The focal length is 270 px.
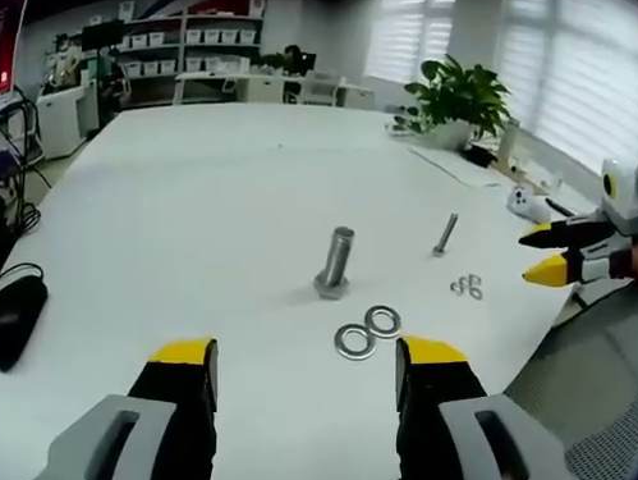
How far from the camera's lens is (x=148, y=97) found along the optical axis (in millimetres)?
3667

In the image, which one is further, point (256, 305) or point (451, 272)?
point (451, 272)

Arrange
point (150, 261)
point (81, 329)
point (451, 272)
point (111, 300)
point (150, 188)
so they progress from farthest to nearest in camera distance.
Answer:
point (150, 188) → point (451, 272) → point (150, 261) → point (111, 300) → point (81, 329)

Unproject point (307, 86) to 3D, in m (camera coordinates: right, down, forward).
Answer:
(-0.112, -1.753, 2.746)

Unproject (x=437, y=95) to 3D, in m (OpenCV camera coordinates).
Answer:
(0.442, -0.512, 0.812)

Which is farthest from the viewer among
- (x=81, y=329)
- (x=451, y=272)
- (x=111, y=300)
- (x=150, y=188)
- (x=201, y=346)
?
(x=150, y=188)

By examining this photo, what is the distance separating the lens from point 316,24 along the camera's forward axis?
3.96 meters

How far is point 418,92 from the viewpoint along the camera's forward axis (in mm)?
813

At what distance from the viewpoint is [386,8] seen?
2773 mm

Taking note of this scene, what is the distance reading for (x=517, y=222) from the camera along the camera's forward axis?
1.610 feet

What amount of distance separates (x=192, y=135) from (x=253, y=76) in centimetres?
250.2

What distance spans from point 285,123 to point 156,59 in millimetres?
4764

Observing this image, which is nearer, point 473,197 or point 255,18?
point 473,197

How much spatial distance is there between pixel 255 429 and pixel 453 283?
0.26 m

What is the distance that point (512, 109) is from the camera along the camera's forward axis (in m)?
1.79

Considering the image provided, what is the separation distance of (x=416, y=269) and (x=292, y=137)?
19.22 inches

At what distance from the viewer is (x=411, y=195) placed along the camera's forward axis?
48.1cm

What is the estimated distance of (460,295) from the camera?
28.3 centimetres

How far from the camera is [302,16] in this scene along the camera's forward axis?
150.19 inches

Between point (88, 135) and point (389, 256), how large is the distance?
396.5 cm

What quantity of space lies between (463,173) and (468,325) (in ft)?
1.87

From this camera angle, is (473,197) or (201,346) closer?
(201,346)

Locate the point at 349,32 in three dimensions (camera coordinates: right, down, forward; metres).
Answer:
(0.591, -3.511, 3.612)
